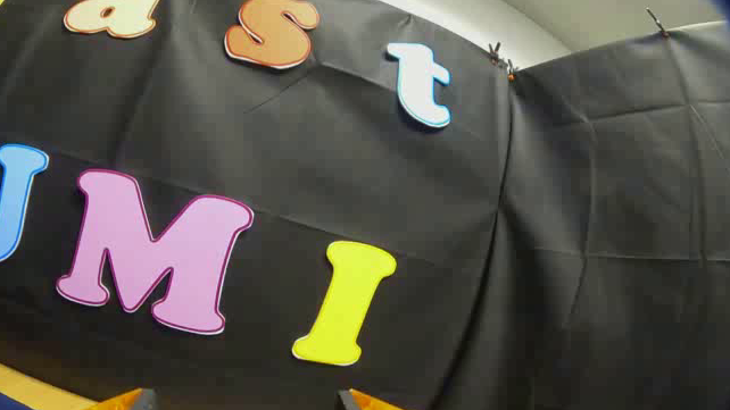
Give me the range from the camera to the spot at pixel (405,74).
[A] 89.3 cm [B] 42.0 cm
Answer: A
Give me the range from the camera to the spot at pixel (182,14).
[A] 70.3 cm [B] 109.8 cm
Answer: A
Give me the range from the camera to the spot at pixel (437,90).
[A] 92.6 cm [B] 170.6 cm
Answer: A
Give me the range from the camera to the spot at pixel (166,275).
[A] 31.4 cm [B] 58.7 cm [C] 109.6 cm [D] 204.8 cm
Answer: B
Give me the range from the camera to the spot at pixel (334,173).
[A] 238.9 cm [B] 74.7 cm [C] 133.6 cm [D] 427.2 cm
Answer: B
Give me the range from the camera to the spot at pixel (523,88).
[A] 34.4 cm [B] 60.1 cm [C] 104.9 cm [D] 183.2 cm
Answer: C
